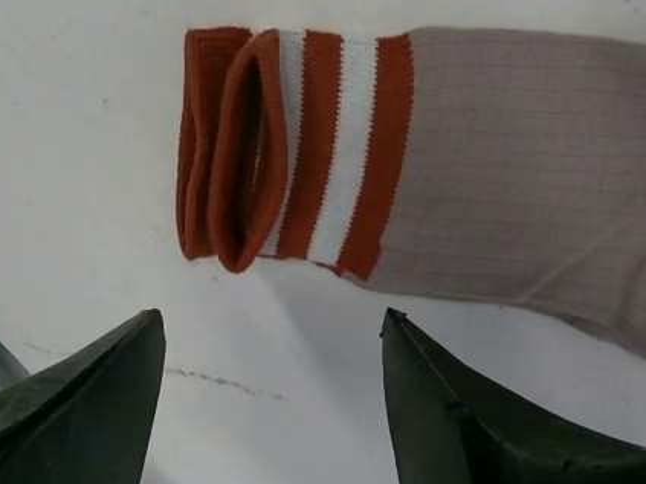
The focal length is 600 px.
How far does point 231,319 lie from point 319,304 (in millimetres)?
32

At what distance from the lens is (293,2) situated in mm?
158

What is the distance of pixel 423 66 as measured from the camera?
15.8cm

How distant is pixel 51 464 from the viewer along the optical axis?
0.080 meters

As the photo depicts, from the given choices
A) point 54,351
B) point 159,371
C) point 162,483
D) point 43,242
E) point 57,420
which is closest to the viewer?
point 57,420

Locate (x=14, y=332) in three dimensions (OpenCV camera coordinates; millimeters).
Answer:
(-116, 34, 218)

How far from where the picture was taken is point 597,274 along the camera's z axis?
0.586 ft

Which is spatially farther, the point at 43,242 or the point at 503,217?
the point at 43,242

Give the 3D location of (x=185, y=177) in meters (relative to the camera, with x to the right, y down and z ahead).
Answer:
(-0.040, -0.018, 0.172)

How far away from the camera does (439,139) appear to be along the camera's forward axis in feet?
0.541

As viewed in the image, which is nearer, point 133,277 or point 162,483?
point 133,277

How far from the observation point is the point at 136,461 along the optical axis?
122 mm

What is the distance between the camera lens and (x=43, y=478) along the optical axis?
77 mm

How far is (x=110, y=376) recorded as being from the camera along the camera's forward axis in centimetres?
10.5

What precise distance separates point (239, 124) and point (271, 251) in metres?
0.045

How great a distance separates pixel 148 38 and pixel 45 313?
109 millimetres

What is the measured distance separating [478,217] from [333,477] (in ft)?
0.417

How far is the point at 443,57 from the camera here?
0.158m

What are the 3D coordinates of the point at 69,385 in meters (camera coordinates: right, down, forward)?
(-0.041, 0.023, 0.093)

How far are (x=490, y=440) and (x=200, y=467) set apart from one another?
0.650ft

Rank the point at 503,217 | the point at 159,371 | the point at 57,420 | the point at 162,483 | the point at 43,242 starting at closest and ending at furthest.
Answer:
the point at 57,420 < the point at 159,371 < the point at 503,217 < the point at 43,242 < the point at 162,483

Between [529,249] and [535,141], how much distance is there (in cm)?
3.3

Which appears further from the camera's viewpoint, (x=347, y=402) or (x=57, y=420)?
(x=347, y=402)
